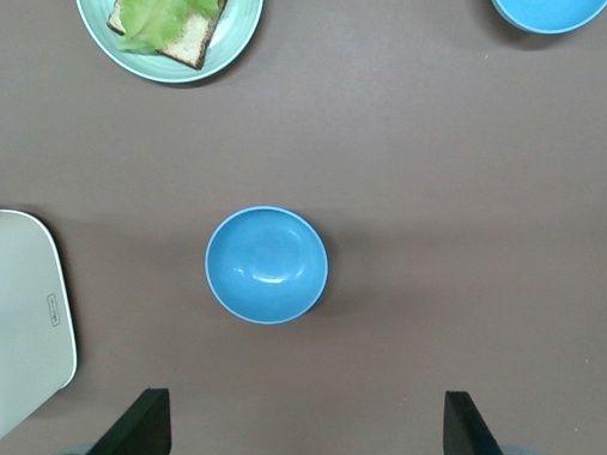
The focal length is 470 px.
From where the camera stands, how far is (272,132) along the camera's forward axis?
53.5 cm

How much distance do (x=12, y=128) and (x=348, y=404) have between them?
0.525 metres

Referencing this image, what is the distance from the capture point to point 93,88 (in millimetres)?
541

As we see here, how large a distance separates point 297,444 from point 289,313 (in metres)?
0.208

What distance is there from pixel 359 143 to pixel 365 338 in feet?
0.793

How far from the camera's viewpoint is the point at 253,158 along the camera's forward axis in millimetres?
543

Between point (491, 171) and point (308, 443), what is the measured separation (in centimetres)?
42.2

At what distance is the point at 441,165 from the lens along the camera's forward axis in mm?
528

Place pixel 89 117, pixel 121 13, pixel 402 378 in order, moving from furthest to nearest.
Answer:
pixel 402 378 > pixel 89 117 > pixel 121 13

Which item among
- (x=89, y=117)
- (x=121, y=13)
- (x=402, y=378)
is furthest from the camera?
(x=402, y=378)

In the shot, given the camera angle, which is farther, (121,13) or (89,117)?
(89,117)

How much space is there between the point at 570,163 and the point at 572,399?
0.308m

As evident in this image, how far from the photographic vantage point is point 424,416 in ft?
1.958

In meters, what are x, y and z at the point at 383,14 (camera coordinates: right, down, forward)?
(0.088, -0.233, 0.499)

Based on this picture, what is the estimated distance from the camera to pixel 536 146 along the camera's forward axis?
1.687 ft

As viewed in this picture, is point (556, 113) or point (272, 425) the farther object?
point (272, 425)

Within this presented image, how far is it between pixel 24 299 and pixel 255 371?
27.2 cm

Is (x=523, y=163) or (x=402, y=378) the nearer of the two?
(x=523, y=163)

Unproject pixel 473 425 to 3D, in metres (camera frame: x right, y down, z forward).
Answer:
(0.046, 0.054, 0.122)

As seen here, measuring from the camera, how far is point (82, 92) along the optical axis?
0.543 meters

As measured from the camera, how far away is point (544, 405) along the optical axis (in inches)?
22.87

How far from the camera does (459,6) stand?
0.491 m

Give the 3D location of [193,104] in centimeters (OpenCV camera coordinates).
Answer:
(-12.4, -13.9, 53.6)
